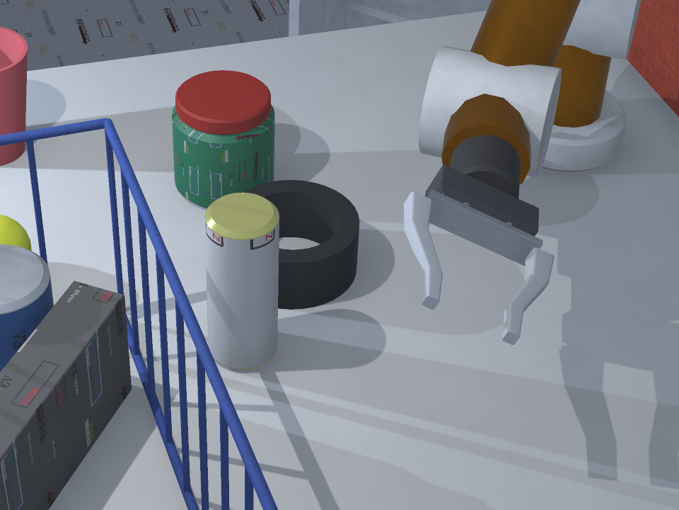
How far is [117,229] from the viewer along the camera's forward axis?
41.06 inches

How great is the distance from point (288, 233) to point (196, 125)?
120mm

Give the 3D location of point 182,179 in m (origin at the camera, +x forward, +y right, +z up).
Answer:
(1.210, -0.135, 0.065)

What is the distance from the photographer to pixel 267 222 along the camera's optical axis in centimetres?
99.1

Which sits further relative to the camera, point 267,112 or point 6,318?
point 267,112

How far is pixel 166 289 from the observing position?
1.135 metres

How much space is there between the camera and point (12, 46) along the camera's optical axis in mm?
1241

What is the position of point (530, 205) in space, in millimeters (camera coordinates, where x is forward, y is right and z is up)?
(1014, 138, 35)

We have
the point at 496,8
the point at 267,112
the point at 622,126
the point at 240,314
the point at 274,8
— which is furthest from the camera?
the point at 274,8

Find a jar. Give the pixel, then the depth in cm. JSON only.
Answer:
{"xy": [222, 135], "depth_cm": 116.8}

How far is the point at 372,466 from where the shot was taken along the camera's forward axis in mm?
996

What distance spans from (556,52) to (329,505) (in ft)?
1.319

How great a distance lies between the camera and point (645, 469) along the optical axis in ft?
3.295

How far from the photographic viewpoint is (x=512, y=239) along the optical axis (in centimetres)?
99.3

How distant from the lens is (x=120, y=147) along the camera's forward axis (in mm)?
957

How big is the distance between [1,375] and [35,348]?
0.104 feet

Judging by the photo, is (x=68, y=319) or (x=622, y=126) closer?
(x=68, y=319)

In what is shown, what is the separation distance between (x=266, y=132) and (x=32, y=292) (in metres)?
0.299
